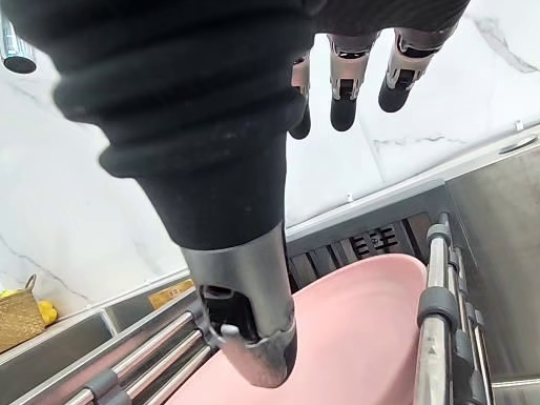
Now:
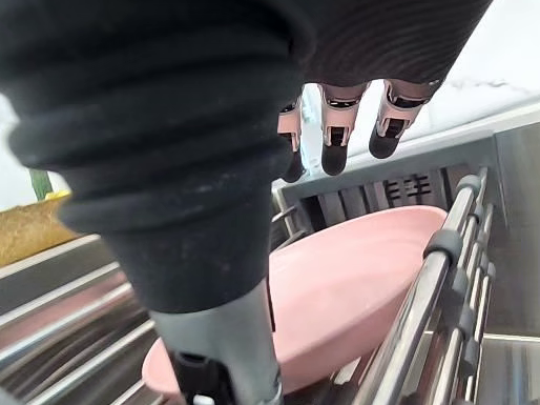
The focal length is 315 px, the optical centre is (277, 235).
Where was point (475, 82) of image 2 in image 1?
[415, 139]
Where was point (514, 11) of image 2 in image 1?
[436, 77]
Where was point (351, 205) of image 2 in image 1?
[321, 265]
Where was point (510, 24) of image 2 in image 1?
[435, 88]
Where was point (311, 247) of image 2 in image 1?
hidden
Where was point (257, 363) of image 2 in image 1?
on the gripper
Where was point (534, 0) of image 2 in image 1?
[451, 66]
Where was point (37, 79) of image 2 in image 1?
on the gripper
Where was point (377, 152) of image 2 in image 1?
moved
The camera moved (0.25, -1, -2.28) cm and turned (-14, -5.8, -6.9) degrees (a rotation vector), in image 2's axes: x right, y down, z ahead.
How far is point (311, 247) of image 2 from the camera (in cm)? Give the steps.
Match in image 1: hidden, so can't triangulate
Depth by eye ~ 30.3 cm
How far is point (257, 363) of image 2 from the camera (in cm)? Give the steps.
Match in image 1: it moves with the camera, so can't triangulate
Depth by eye ~ 6.6 cm
